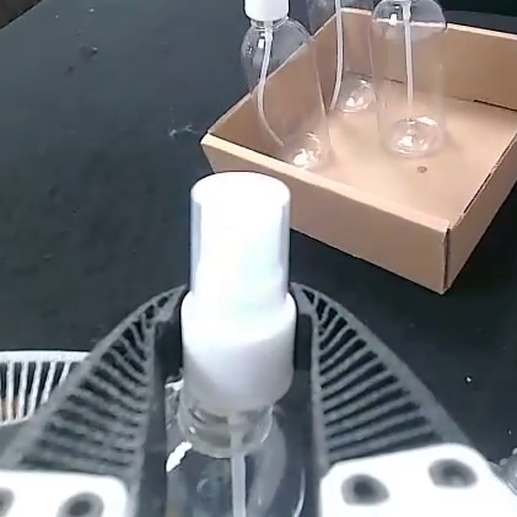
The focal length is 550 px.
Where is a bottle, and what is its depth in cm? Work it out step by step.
Pixel: (407, 25)
Edges: (371, 42), (443, 42)
Size in the image = 443 - 371 = 72 px
True size ≈ 3.7 cm
Depth = focal length · true size / size in the image = 550 · 3.7 / 72 = 28.3 cm
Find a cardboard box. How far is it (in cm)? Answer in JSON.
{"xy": [413, 216], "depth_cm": 24.0}
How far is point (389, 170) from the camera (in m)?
0.32
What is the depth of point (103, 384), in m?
0.10
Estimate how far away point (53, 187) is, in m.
0.37
